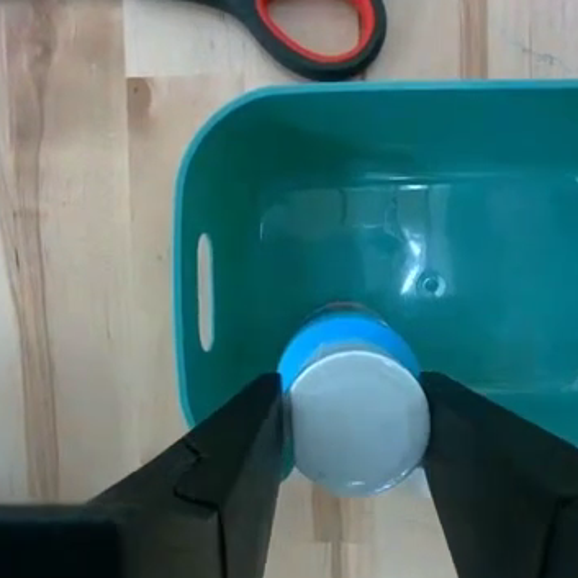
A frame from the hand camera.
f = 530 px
How wide must the gripper open to fit around the white cap? Give it in mm.
Answer: approx. 24 millimetres
The white cap — depth? Give it in mm.
Answer: approx. 94 millimetres
